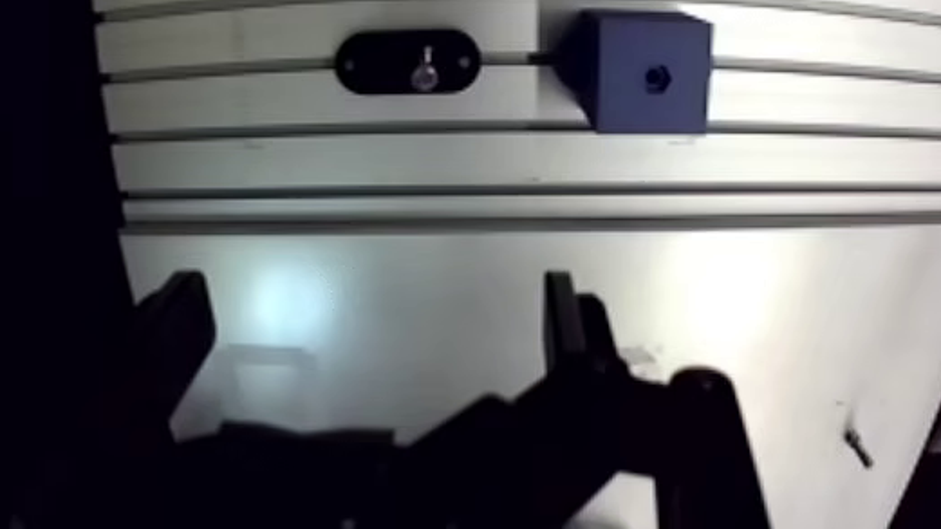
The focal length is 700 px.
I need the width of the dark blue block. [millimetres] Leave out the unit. 77
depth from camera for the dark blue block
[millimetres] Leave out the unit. 423
